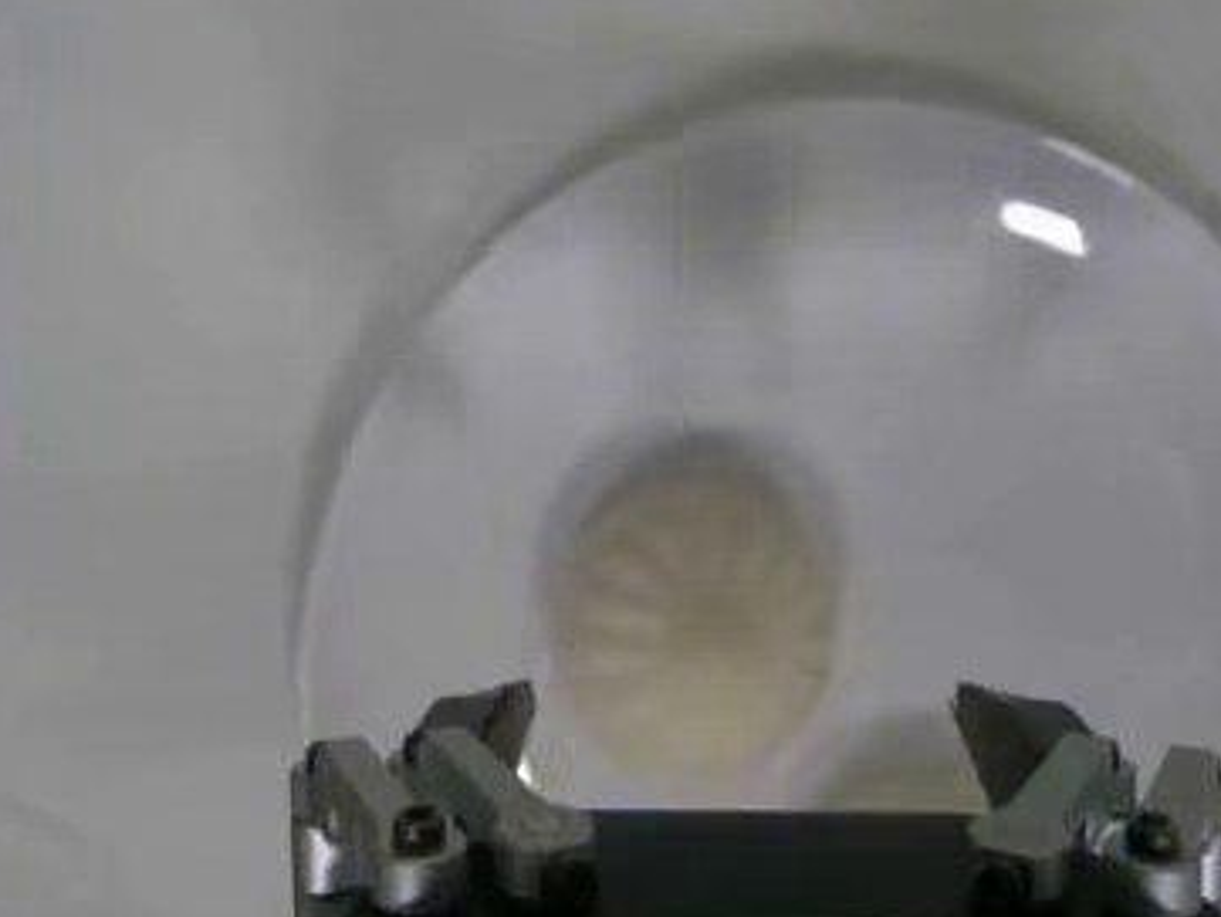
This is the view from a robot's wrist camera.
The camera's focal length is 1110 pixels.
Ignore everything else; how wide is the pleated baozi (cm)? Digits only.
8.1
